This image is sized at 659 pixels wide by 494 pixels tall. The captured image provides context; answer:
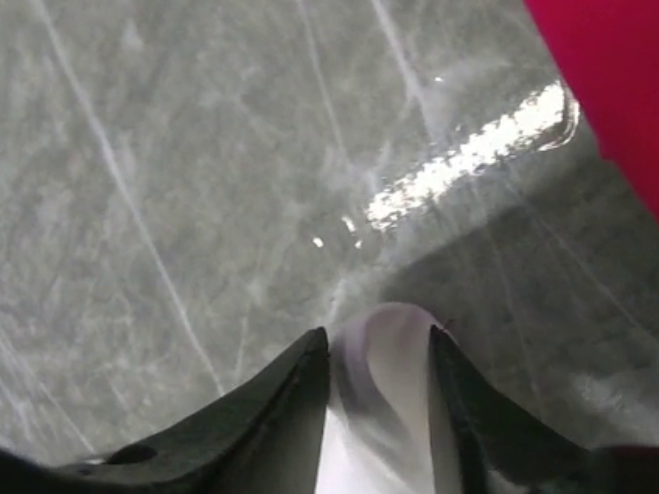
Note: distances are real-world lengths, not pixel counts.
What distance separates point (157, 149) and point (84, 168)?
4.3 cm

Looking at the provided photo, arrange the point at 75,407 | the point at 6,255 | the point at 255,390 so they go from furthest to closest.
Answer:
the point at 75,407 → the point at 6,255 → the point at 255,390

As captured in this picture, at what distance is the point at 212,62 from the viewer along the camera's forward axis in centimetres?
16.4

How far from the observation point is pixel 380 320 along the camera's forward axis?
0.153 metres

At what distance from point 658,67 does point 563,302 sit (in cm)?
6.5

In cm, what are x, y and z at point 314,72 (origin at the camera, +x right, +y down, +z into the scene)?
(-0.3, -4.0, 14.5)

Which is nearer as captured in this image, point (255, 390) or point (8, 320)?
point (255, 390)

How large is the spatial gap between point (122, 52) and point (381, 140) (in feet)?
0.293

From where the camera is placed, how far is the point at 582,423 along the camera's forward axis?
0.442 feet

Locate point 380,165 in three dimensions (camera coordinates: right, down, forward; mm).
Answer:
(12, -19, 143)

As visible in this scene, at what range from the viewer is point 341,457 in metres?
0.184

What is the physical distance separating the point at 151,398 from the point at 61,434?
10.9 centimetres

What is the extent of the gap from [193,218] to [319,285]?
0.049 metres

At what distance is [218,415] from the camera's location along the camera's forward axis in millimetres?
94

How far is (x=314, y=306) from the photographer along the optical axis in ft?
0.576

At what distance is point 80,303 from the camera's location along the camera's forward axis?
26.2 cm

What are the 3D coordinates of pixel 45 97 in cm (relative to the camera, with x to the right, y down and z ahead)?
(-9.4, -5.0, 21.7)

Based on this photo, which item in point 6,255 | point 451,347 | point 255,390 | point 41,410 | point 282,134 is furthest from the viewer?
point 41,410

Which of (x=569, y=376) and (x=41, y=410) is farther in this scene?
(x=41, y=410)

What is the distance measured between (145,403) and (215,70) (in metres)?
0.156

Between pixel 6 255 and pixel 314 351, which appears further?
pixel 6 255

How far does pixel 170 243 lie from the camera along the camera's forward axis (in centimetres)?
20.7

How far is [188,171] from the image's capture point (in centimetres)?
18.7
